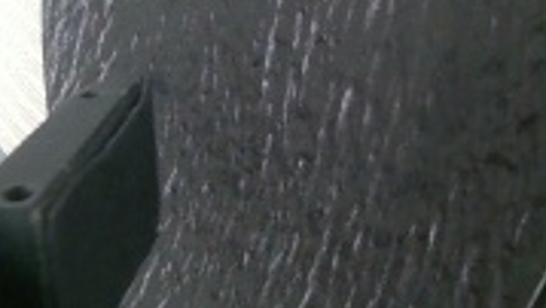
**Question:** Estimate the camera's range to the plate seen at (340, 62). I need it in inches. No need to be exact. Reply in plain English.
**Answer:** 6 inches from the camera.

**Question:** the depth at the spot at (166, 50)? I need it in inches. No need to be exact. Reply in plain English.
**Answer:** 8 inches, roughly.

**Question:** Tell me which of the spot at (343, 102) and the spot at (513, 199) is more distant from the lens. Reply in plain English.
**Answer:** Looks like the spot at (343, 102).

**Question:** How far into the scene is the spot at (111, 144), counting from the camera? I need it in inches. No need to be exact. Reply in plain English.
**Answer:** About 4 inches.

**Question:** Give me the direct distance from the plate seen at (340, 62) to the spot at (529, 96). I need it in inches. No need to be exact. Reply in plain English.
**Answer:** I get 2 inches.

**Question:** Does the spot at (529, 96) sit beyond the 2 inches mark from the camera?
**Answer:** yes

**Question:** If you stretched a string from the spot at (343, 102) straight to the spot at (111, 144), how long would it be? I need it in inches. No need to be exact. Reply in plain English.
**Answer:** About 3 inches.

